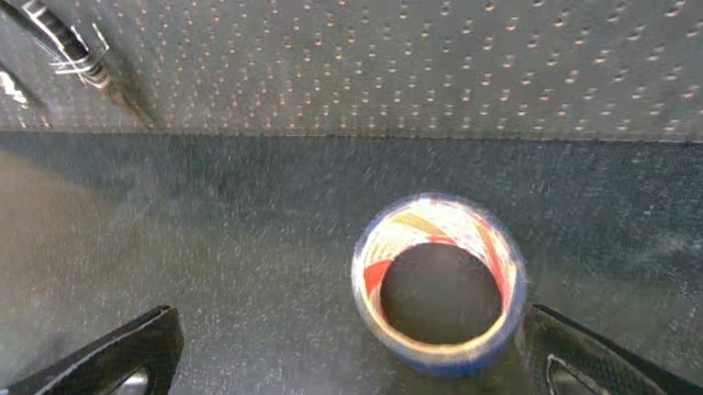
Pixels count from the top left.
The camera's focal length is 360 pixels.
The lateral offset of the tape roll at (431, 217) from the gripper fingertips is 5 cm to the right.
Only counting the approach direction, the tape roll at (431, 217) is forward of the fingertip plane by 12 cm.
